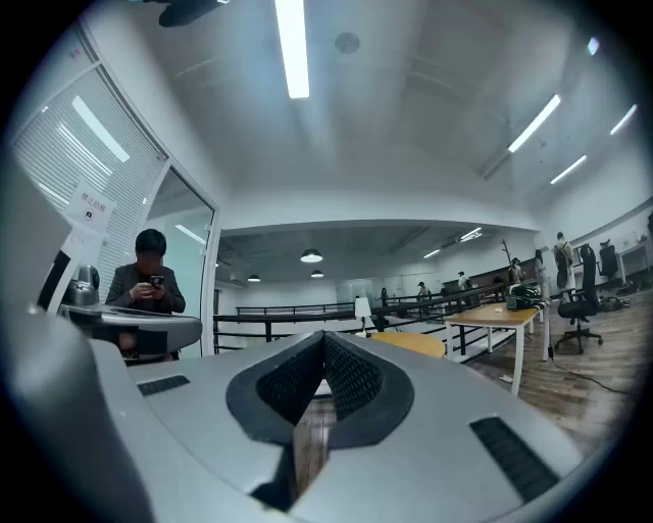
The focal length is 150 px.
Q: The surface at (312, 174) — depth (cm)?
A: About 221.2 centimeters from the camera.
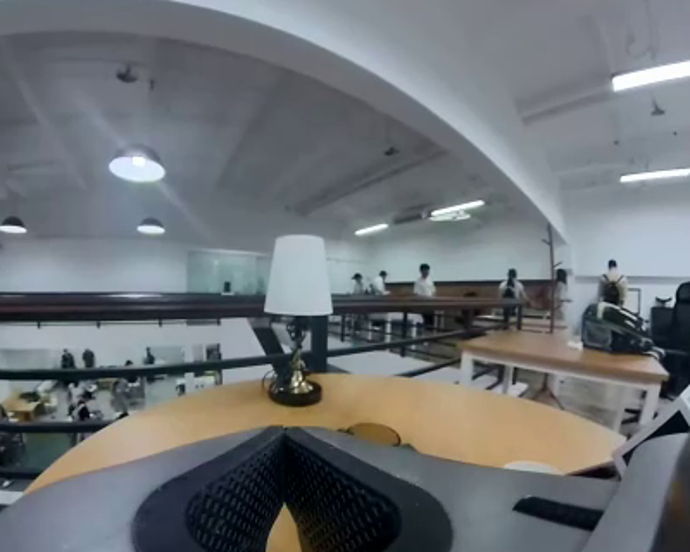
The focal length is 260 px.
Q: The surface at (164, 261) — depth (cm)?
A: About 455.3 centimeters from the camera.
